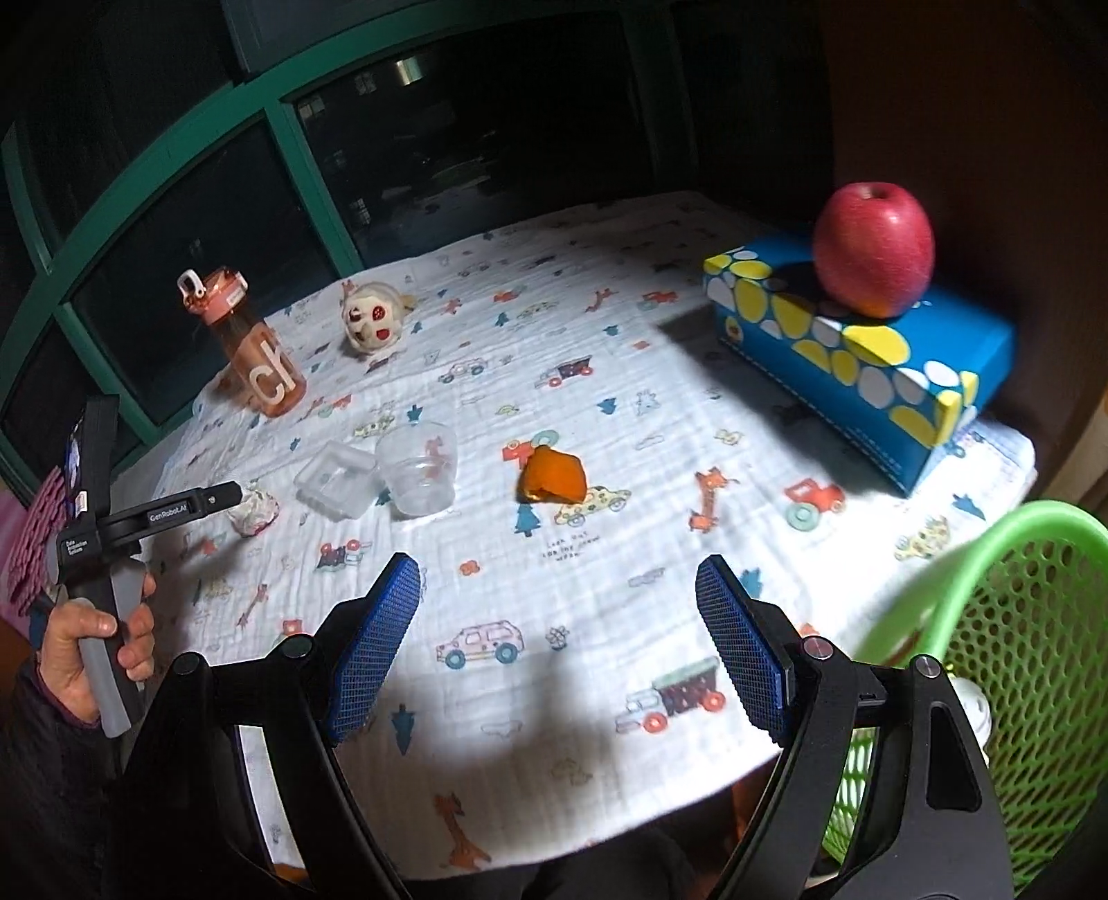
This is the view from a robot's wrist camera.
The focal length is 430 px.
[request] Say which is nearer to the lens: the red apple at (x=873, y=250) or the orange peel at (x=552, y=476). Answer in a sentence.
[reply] Comparing how far the red apple at (x=873, y=250) and the orange peel at (x=552, y=476) are from the camera, the nearer is the red apple.
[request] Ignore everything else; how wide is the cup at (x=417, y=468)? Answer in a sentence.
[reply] A grasp on the cup at (x=417, y=468) requires a jaw opening of about 2.4 in.
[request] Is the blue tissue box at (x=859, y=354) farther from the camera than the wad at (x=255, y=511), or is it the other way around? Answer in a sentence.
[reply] Comparing the blue tissue box at (x=859, y=354) with the wad at (x=255, y=511), the object at greater depth is the wad.
